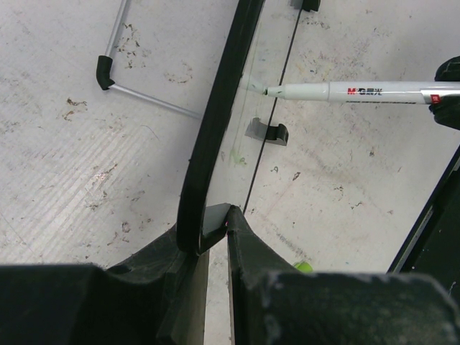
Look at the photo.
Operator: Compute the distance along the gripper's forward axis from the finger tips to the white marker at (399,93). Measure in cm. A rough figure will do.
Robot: 4 centimetres
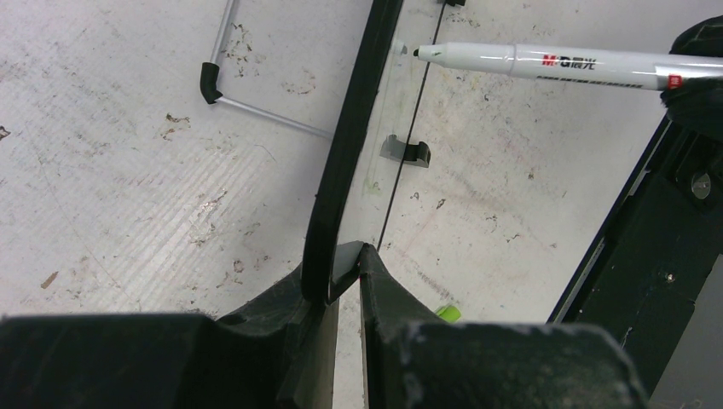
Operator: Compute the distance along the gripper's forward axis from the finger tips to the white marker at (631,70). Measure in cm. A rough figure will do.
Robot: 2 centimetres
